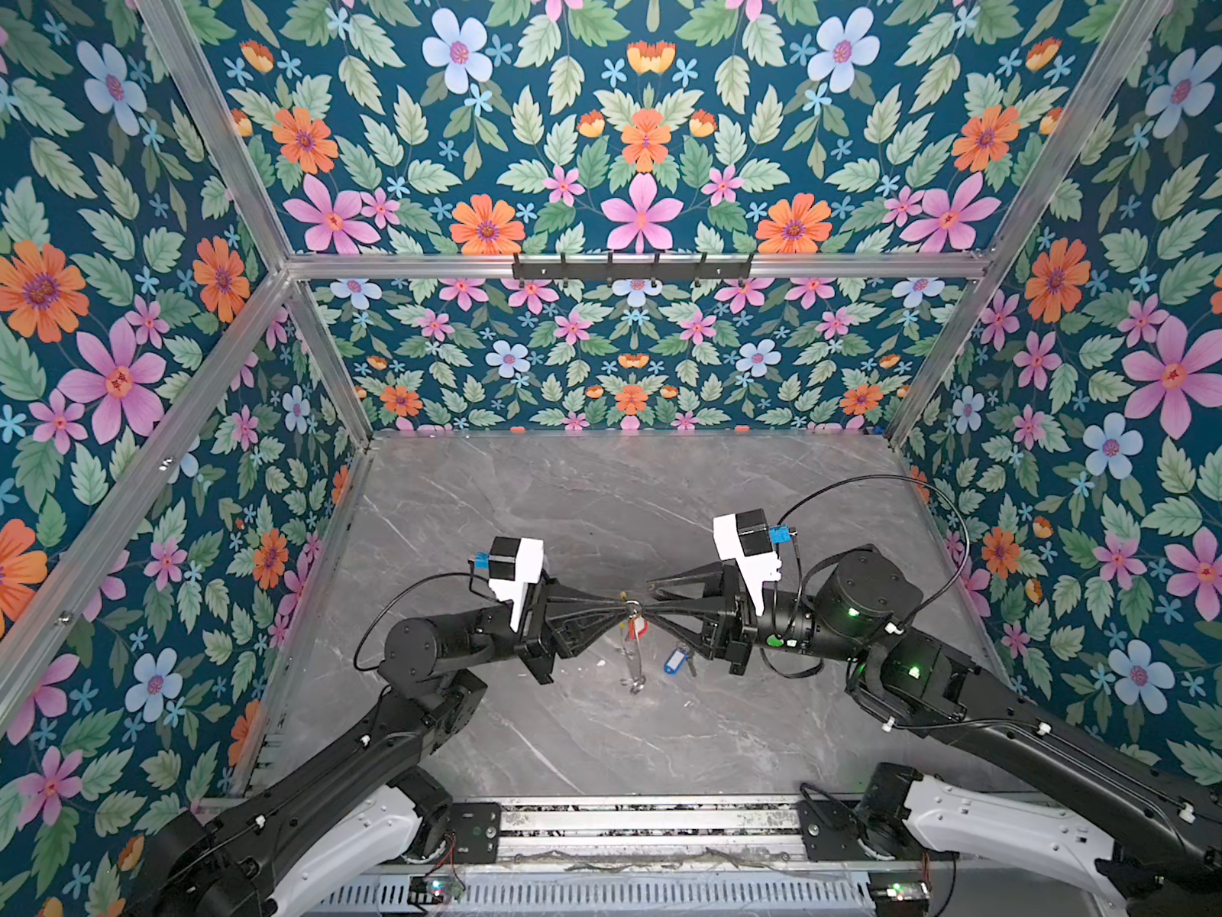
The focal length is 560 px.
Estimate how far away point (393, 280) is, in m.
0.983
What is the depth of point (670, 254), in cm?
94.6
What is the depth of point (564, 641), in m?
0.555
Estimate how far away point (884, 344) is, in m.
1.101
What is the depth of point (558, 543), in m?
1.062
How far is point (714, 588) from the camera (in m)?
0.554
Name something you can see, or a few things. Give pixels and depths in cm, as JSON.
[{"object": "black hook rail", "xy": [657, 271], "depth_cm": 94.1}]
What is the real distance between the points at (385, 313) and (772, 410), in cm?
81.4
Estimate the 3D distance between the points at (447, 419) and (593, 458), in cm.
34.1
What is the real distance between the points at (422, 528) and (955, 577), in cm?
102.0
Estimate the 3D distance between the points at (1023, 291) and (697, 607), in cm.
83.2
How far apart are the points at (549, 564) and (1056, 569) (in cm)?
81.6
